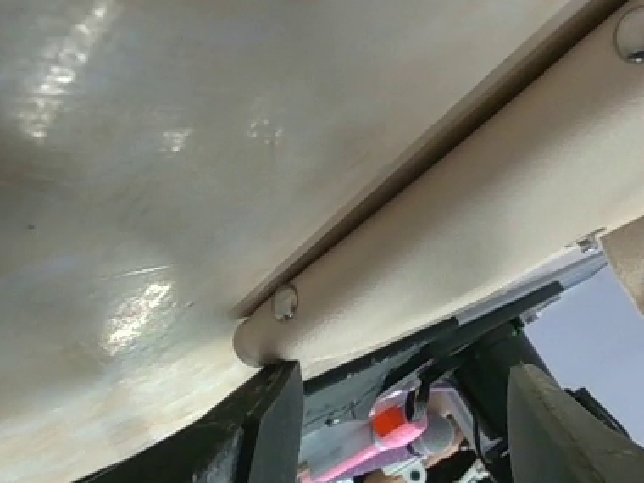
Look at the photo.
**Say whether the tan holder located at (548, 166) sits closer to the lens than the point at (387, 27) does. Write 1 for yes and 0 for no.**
0

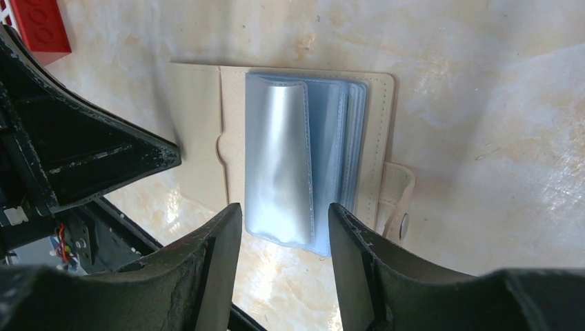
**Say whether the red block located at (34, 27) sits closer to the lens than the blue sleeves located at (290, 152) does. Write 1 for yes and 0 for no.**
0

